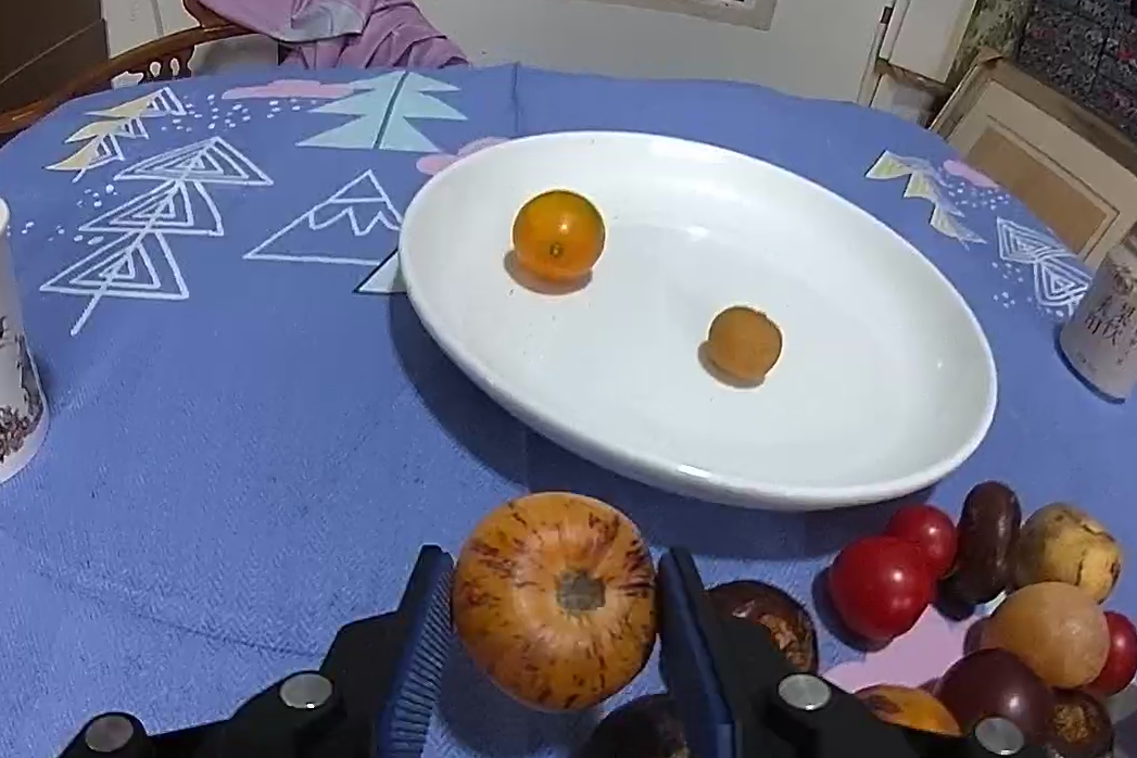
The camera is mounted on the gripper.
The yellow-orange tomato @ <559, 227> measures 3.7 centimetres across.
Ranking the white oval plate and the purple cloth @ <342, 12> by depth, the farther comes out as the purple cloth.
